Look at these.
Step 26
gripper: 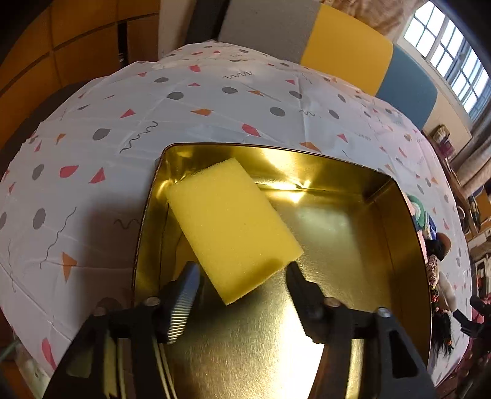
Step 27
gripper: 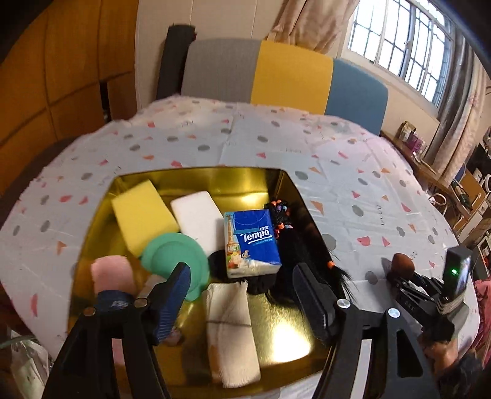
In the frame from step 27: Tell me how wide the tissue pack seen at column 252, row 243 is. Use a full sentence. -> To fit around the tissue pack seen at column 252, row 243, the fingers should spread 5.3cm.
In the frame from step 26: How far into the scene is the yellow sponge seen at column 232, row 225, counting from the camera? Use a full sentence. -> As far as I can tell, the yellow sponge seen at column 232, row 225 is 13.6cm from the camera.
